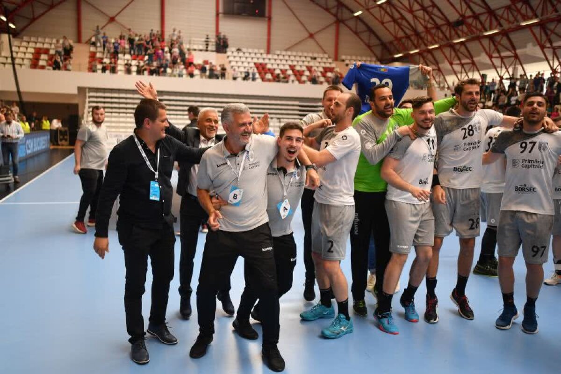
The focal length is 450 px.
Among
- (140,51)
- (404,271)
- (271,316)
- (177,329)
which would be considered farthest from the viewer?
(140,51)

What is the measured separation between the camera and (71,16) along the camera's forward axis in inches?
1035

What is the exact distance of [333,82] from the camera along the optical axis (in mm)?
23594

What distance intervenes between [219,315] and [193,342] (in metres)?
0.51

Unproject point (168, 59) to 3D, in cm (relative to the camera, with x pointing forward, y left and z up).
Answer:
(2359, 584, 664)

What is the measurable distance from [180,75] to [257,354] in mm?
21252

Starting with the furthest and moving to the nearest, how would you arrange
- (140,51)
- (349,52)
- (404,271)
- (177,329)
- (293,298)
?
(349,52), (140,51), (404,271), (293,298), (177,329)

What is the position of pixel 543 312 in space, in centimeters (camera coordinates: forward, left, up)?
(424, -245, -117)

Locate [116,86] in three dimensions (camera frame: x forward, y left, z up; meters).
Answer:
(22.50, 8.13, 4.99)

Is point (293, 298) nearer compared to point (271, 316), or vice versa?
point (271, 316)

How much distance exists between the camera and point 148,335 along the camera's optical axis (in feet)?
11.6

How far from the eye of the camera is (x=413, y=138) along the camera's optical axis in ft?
11.7

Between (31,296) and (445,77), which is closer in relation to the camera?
(31,296)

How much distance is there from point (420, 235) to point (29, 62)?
2410 cm

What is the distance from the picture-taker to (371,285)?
15.5ft

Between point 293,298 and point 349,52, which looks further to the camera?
point 349,52

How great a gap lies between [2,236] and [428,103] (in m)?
5.85

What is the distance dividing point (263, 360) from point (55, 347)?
4.98 feet

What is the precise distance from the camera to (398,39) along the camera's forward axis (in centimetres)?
2817

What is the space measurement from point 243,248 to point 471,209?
82.7 inches

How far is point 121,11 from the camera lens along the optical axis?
26766 millimetres

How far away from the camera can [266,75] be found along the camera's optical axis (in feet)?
82.2

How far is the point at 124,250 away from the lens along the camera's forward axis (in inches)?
126
